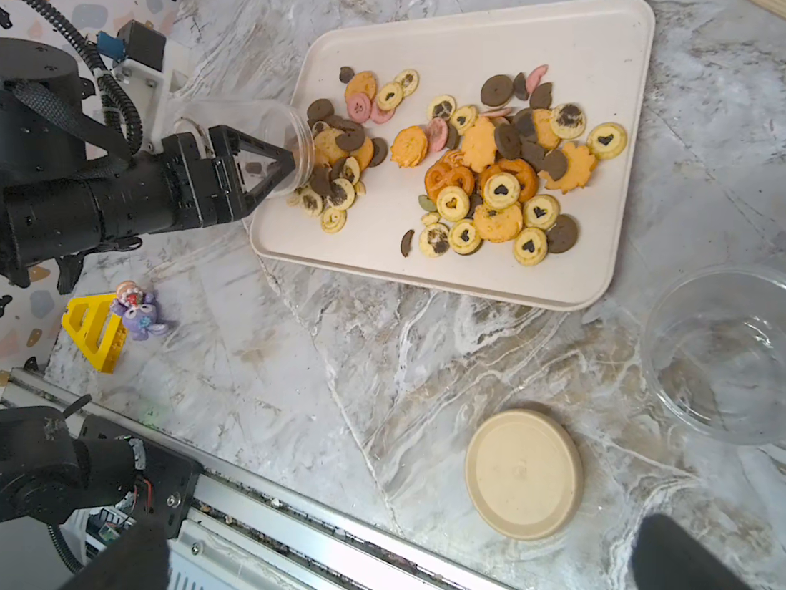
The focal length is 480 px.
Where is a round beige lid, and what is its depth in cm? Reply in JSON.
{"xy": [524, 472], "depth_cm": 34.1}
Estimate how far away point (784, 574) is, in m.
0.280
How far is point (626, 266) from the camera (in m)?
0.366
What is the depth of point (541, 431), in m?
0.344
